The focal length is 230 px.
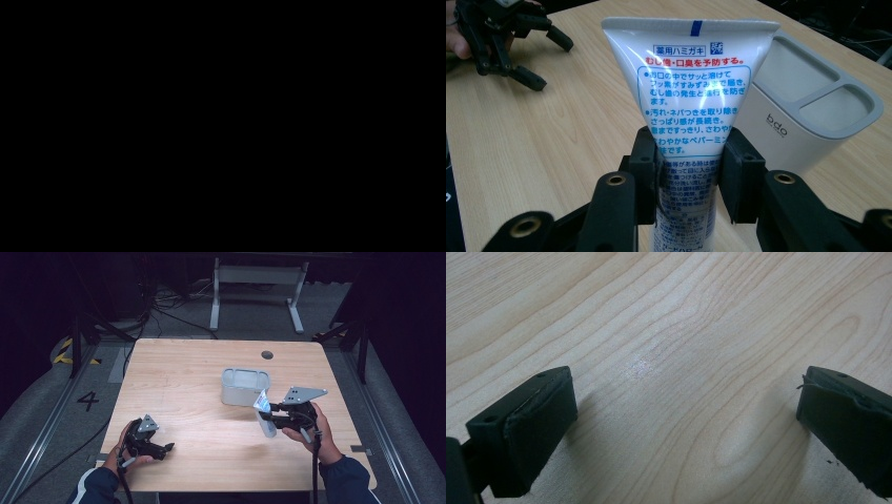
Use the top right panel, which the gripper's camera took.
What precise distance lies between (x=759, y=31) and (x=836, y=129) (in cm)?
17.0

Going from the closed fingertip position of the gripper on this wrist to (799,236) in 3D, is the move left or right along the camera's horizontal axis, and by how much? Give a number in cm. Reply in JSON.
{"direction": "right", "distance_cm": 1.9}

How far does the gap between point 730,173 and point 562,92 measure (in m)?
0.307

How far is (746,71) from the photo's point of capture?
0.080 metres

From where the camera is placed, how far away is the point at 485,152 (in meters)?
0.266

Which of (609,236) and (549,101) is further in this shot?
(549,101)

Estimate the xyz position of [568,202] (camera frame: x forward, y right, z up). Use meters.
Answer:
(0.233, -0.102, -0.078)

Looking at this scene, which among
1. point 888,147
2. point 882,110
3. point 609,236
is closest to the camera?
point 609,236

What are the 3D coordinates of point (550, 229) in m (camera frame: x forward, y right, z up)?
(0.054, -0.028, -0.025)

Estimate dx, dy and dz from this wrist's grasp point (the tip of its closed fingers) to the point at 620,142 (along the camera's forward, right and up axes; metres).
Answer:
(0.165, -0.068, -0.013)

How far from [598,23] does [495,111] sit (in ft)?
0.795

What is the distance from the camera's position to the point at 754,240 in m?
0.215

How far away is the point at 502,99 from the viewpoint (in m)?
0.316

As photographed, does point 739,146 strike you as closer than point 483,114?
Yes

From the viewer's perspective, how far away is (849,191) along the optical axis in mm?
246

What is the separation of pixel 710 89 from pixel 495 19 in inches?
12.75

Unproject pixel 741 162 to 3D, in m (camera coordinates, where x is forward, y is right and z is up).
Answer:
(0.073, 0.023, -0.012)

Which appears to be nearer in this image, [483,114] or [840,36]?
[483,114]

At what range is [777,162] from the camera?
0.646 ft

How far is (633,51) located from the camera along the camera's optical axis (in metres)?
0.077

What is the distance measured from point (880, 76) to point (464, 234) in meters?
0.583

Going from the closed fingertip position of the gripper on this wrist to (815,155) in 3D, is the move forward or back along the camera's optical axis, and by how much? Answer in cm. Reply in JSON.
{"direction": "forward", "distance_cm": 5.8}

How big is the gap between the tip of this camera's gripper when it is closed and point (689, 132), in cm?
3.0

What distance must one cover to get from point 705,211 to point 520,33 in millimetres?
389

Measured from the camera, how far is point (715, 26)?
0.075m

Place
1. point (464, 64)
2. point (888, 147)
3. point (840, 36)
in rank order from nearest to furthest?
point (888, 147), point (464, 64), point (840, 36)

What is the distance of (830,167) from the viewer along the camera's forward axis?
0.263 metres
